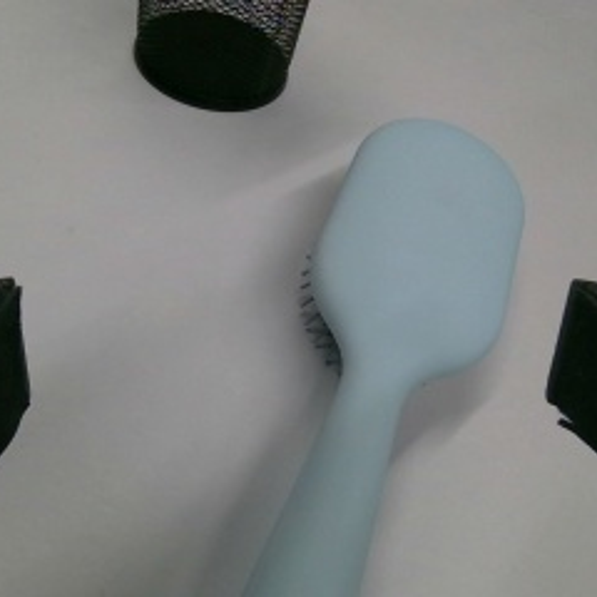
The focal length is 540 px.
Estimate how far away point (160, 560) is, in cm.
15.3
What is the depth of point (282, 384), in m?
0.19
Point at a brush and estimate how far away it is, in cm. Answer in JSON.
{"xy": [414, 259], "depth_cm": 18.8}
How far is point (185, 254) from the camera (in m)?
0.22
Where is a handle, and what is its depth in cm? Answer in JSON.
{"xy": [314, 555], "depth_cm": 13.6}
